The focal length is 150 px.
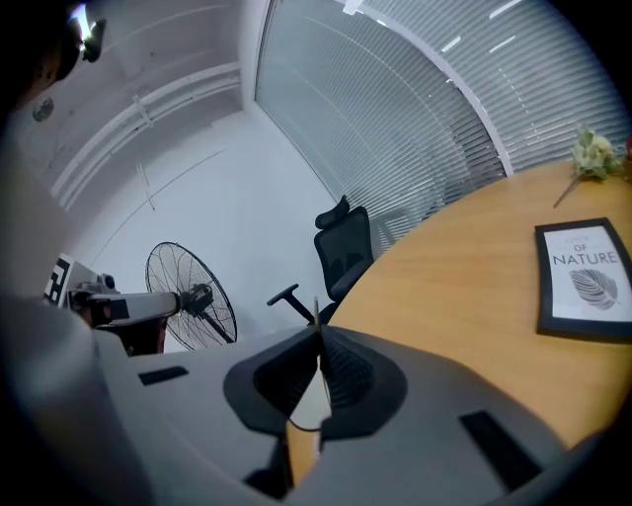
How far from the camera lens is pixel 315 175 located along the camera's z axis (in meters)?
1.209

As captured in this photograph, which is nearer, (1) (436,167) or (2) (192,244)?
(1) (436,167)

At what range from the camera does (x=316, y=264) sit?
4.175 ft

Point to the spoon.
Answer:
[316,307]

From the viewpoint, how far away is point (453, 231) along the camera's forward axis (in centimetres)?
30.0

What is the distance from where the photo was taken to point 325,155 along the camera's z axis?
3.098ft

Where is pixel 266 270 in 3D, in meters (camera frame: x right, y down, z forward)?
(-0.423, 0.142, 1.173)

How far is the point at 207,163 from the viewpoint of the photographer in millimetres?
1078

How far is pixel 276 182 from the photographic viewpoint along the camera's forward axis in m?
1.225

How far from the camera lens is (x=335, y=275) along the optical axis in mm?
1027

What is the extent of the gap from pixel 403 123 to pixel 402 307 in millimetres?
727

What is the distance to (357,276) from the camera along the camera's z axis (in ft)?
1.549

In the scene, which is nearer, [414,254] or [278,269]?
[414,254]

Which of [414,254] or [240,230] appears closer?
[414,254]

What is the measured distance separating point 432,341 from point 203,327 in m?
1.053

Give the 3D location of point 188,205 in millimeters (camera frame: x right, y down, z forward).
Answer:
(-1118, -411, 1014)

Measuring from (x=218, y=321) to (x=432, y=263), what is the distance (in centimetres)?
104.4

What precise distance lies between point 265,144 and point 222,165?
0.451 meters
